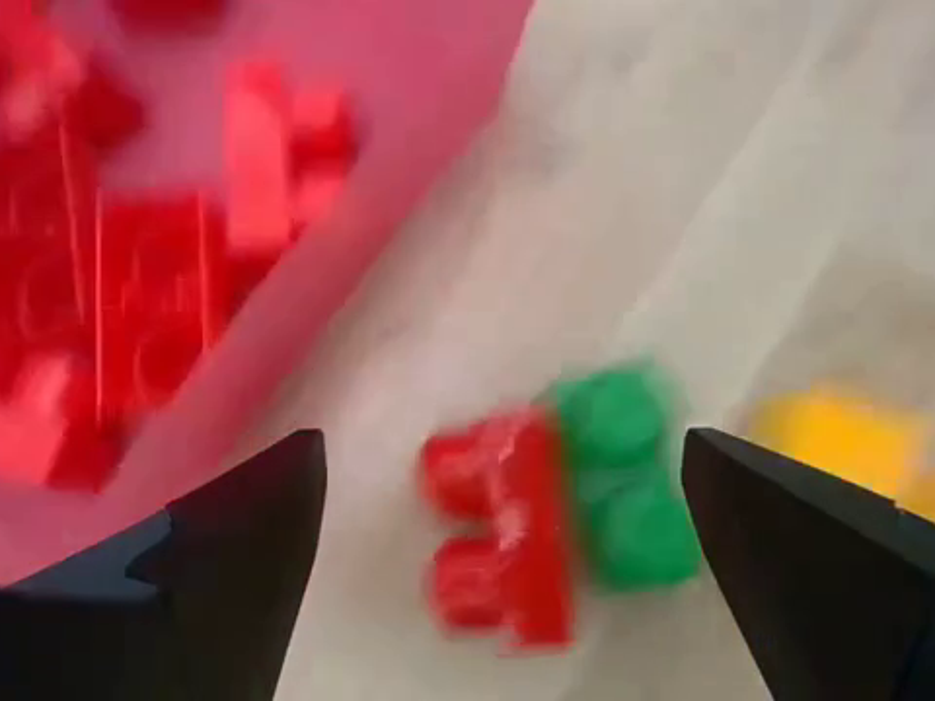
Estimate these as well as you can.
Lining the jaws up with the green brick at [622, 485] requires a translation of 37 mm to the right and 33 mm down.
The along-axis distance from the fingertips to the red brick at [493, 536] works out to 48 mm.
To line the gripper up with the red brick at [493, 536] in its own frame, it must move 49 mm down.
